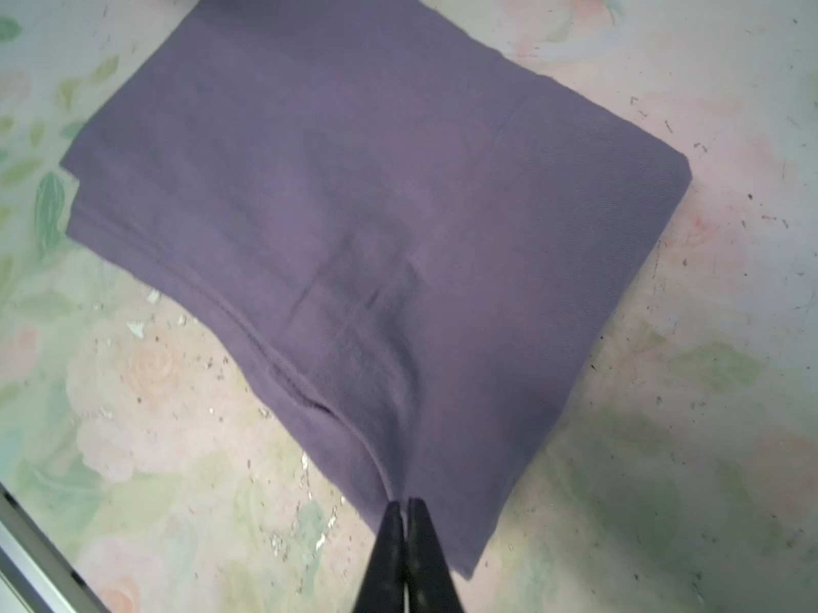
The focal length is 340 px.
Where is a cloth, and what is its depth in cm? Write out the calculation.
Location: (391, 209)
Endpoints: (108, 101), (578, 369)
Size in pixels = sqrt((578 - 108)^2 + (369 - 101)^2) = 541 px
True size: about 38.9 cm
Depth = focal length * true size / size in pixels = 340 * 38.9 / 541 = 24.4 cm
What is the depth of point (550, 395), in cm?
21.3
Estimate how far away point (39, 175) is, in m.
0.27
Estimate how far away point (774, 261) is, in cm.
22.4
